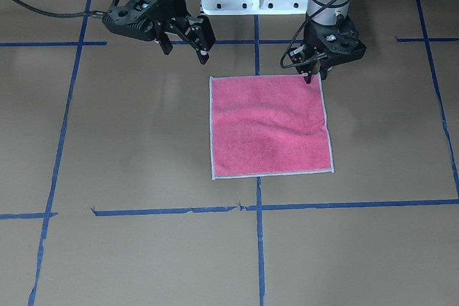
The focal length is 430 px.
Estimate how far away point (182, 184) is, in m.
0.84
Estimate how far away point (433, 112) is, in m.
0.94
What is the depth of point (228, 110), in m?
0.91
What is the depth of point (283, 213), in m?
0.83
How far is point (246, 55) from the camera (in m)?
0.97
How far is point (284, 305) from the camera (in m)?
0.76
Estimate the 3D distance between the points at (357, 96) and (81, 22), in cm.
66.0
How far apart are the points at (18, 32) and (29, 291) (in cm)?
58.7
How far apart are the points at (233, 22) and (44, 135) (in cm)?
47.7
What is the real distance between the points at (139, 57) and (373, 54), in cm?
53.2
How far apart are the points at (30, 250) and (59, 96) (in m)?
0.33
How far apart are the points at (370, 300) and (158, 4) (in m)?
0.61
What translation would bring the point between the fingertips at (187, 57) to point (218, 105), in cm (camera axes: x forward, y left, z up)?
10.5, -4.3, -8.0
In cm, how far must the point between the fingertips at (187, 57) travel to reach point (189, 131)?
15.6
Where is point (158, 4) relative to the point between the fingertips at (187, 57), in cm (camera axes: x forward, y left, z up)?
-16.5, 0.4, 4.2
